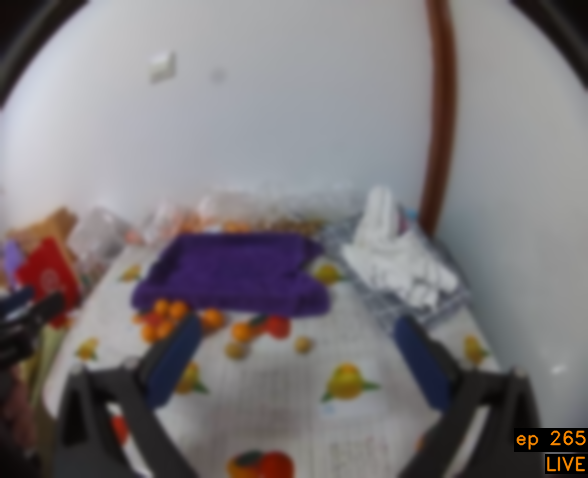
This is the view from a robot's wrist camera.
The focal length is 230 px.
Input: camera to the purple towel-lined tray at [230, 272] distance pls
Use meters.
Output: 0.472 m
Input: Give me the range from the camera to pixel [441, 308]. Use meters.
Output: 0.349 m
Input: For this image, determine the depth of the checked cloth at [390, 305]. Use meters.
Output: 0.366 m
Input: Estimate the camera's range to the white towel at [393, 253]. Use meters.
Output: 0.390 m
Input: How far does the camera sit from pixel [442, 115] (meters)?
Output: 0.457 m
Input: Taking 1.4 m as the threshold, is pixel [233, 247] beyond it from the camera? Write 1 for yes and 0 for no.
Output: 0
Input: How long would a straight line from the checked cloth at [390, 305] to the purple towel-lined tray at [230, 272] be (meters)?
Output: 0.328 m
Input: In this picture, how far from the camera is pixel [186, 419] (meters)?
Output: 0.218 m
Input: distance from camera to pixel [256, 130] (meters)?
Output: 0.536 m
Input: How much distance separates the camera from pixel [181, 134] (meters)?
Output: 0.525 m
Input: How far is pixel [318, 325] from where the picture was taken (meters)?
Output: 0.369 m
